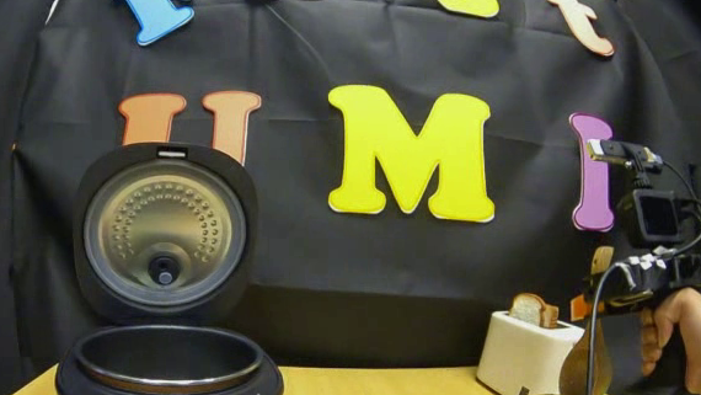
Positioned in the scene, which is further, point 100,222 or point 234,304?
point 234,304

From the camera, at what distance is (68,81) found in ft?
2.393

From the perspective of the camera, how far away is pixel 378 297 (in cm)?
72.5

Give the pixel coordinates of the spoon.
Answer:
(577,364)

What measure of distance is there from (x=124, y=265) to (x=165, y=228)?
71 mm

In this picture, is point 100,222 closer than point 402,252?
Yes

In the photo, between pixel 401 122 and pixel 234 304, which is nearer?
pixel 234 304

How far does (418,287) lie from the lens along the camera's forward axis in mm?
735

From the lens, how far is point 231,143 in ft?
2.483

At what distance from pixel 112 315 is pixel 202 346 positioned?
12.0 centimetres

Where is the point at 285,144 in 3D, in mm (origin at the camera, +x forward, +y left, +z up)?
(762, 122, 119)

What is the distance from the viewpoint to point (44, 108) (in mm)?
694

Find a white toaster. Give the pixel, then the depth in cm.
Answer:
(526, 355), 58.4 cm

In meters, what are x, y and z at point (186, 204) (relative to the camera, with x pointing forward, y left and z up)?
(0.411, 0.183, -0.006)

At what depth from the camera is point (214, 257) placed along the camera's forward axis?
439mm

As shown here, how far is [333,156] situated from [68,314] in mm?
680

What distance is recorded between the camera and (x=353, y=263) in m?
0.727

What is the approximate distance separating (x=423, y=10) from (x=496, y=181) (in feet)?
1.511

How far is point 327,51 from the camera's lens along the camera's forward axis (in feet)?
2.601
